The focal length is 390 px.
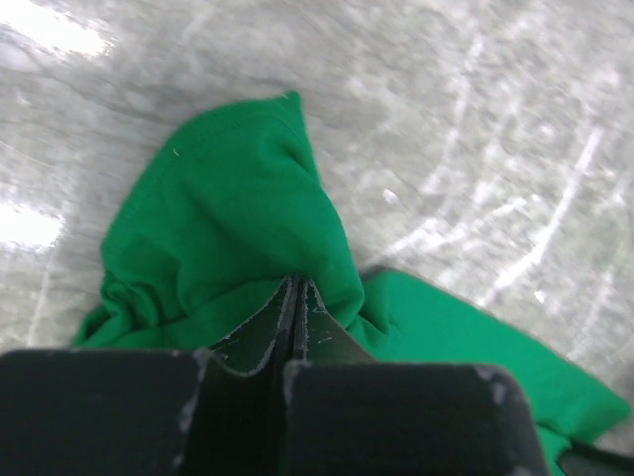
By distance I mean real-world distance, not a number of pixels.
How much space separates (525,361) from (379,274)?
18.5 centimetres

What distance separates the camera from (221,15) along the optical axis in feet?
0.479

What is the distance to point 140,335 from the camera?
0.513 ft

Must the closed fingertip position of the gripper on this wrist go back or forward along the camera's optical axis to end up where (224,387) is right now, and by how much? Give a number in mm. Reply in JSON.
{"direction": "back", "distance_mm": 106}

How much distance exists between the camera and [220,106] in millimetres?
152

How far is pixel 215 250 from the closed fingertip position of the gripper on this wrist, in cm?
3.8

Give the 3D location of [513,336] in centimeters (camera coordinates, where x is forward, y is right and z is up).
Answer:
(29.7, 15.3, -7.4)

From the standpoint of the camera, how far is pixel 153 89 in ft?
0.475

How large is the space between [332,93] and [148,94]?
0.078 metres

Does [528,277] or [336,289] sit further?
[528,277]

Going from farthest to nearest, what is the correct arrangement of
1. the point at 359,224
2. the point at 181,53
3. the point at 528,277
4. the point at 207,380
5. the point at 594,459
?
the point at 594,459 > the point at 528,277 > the point at 359,224 > the point at 181,53 > the point at 207,380

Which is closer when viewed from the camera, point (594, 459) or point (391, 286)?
point (391, 286)

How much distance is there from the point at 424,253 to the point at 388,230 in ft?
0.108

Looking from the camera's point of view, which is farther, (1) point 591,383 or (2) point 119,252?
(1) point 591,383

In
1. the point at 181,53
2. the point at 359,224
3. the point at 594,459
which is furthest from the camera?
the point at 594,459

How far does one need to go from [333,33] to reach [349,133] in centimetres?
4.3

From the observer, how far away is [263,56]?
0.157m

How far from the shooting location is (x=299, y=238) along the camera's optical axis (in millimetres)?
153

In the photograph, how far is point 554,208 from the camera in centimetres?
27.2

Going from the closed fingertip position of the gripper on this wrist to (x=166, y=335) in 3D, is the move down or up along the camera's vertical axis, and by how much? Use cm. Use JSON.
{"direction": "down", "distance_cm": 2.2}

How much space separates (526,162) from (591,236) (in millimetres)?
114

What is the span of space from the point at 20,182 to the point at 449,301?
234mm

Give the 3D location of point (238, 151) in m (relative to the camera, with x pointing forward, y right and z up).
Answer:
(0.150, -0.030, 0.035)

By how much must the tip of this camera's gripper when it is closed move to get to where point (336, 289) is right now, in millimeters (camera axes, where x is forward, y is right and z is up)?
(10, 14, -2)

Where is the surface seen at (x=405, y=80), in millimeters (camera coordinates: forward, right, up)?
(188, 44, 78)

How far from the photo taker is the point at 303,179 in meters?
0.157

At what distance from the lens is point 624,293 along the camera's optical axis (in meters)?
0.360
